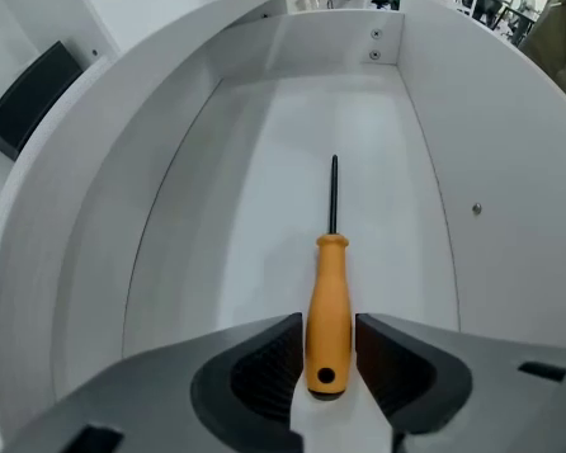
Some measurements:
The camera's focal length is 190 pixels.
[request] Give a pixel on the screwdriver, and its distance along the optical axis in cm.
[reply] x=329, y=308, 10 cm
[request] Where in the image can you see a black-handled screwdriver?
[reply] The camera can't see the black-handled screwdriver from here.
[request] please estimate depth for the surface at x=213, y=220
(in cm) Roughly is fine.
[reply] 17 cm.
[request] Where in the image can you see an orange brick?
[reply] This image doesn't seem to have an orange brick in it.
